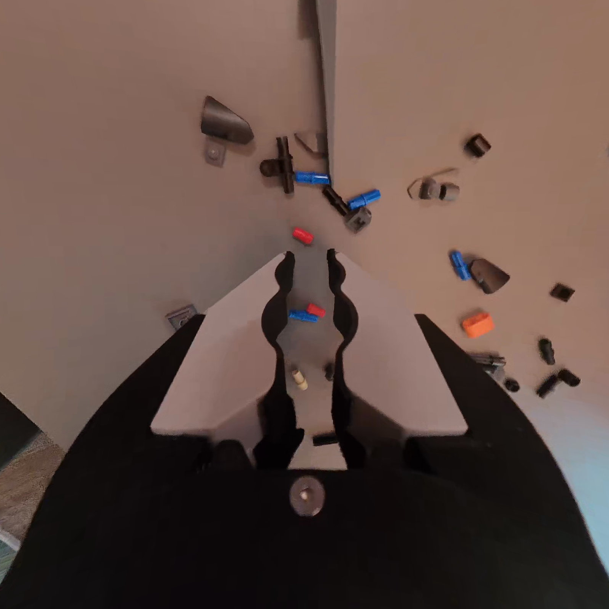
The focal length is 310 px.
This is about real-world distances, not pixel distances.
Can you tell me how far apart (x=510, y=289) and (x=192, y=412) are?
171 millimetres

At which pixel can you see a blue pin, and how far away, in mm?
[303,316], 164 mm

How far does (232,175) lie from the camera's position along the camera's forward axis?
14.1 cm

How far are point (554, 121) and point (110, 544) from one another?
0.204 m

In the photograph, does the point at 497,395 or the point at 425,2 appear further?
the point at 425,2

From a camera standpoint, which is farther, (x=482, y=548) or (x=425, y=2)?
(x=425, y=2)

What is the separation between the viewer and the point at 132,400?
71mm

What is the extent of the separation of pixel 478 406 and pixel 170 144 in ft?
0.501

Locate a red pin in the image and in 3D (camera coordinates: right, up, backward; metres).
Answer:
[302, 235], at (-0.001, 0.035, -0.147)

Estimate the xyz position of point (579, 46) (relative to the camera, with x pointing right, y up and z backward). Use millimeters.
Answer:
(117, 111, -120)

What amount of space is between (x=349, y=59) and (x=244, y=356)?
0.129m

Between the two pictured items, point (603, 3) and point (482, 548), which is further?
point (603, 3)

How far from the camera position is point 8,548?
1419 mm

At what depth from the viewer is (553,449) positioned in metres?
0.212

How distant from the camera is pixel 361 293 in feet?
0.337

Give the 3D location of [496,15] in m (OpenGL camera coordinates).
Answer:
(0.079, 0.120, -0.116)

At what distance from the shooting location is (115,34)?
118 mm

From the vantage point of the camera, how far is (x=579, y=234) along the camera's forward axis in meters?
0.153

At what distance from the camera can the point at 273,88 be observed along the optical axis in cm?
12.6
